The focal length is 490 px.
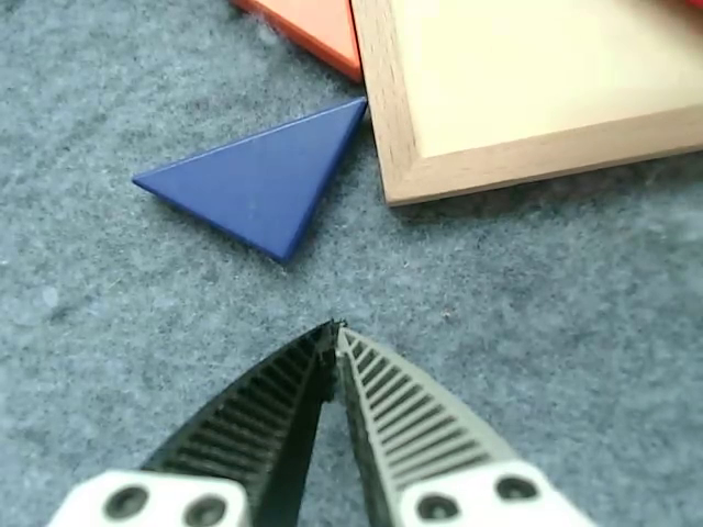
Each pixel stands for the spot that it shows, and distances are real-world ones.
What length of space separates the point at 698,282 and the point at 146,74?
15.9cm

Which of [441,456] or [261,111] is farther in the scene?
[261,111]

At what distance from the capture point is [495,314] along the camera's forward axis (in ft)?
0.428

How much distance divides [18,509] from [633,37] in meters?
0.211

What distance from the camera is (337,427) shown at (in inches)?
5.22

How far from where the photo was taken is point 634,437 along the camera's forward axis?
4.94 inches

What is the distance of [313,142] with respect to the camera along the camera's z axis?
128mm

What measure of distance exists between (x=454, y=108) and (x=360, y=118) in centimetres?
2.5

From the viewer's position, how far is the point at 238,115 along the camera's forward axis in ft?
0.459

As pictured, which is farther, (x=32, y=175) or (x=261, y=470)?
(x=32, y=175)

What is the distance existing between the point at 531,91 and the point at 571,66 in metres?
0.012

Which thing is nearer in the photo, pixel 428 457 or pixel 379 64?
pixel 428 457

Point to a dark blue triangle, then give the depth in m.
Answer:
[257,186], 0.128 m

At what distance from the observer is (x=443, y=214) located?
0.437 ft

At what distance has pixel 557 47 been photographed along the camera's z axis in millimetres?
130

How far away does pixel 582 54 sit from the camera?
12.9cm

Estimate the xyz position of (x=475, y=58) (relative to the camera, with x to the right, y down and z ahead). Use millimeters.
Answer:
(33, -54, 132)

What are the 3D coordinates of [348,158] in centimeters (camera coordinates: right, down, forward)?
(-0.1, -2.9, 13.6)
